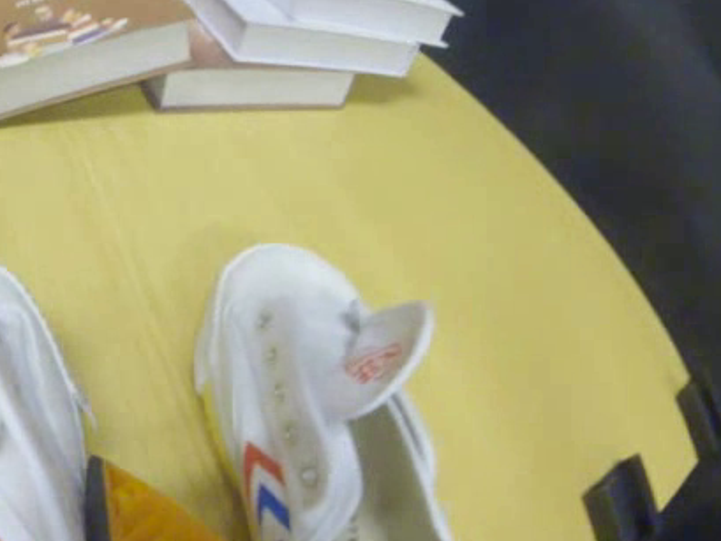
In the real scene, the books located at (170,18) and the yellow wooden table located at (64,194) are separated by 148mm, point to point.
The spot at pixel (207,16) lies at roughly 407mm from the camera.
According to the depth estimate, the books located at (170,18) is 318mm from the camera.
